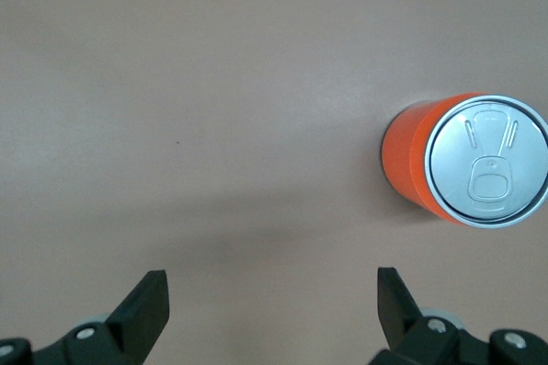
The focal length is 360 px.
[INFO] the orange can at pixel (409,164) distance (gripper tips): 14.2 inches
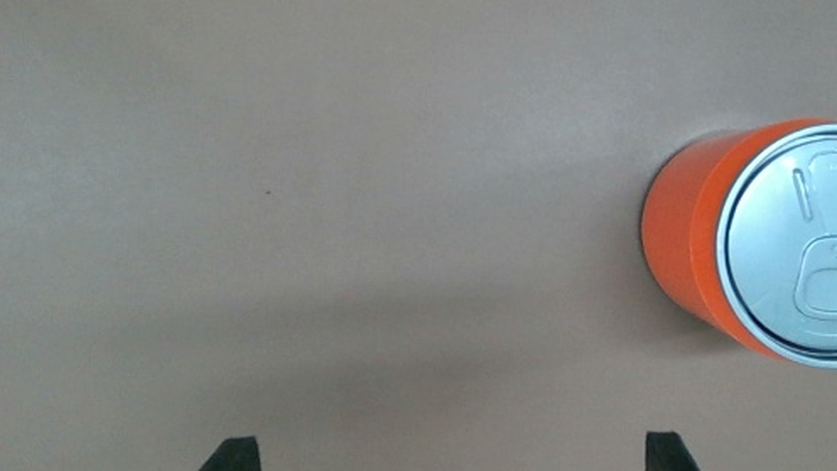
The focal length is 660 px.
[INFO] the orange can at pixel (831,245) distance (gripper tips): 14.3 inches
